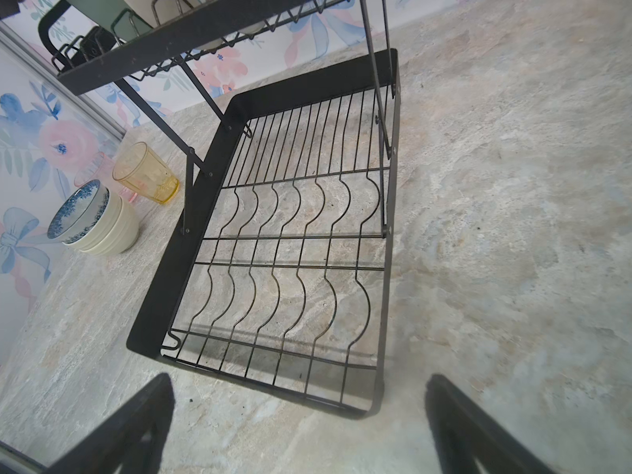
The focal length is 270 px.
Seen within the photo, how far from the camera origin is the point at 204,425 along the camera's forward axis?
29.8 centimetres

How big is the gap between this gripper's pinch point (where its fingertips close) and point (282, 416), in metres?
0.221

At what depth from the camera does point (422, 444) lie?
0.751 ft

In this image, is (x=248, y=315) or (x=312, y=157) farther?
(x=312, y=157)

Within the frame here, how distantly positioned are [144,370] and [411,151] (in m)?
0.464

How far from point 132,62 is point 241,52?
1.538 ft

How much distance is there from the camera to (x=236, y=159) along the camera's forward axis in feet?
1.522

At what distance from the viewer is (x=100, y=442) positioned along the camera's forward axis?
0.201ft

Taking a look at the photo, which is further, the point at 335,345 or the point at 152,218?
the point at 152,218

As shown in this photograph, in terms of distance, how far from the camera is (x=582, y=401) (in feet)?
0.691

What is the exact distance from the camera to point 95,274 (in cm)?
50.4

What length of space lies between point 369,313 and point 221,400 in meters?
0.196

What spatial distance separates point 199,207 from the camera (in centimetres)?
39.2

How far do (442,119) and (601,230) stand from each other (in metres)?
0.202

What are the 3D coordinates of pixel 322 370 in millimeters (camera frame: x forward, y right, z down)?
(280, 6, 131)

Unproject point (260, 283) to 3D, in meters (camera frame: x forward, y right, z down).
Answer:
(0.348, -0.075, 0.057)

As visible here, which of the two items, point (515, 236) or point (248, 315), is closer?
point (515, 236)

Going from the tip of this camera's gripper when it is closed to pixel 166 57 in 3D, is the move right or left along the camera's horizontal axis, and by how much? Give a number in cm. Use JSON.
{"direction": "left", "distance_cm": 9.9}

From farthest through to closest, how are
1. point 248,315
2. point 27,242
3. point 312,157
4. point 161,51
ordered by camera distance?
point 27,242
point 312,157
point 248,315
point 161,51

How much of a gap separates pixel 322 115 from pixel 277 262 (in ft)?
0.809

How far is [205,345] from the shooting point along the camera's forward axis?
33.6 cm

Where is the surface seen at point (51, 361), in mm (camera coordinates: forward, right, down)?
(440, -470, 207)

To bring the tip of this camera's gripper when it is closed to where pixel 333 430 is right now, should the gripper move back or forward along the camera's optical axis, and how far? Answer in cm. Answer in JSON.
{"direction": "forward", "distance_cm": 16.1}

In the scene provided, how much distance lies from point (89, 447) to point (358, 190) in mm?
338

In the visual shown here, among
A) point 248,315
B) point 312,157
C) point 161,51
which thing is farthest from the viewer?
point 312,157

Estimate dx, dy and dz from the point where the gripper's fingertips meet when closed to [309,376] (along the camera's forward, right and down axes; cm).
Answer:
(18.7, -0.1, 8.8)

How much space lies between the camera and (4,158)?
561 millimetres
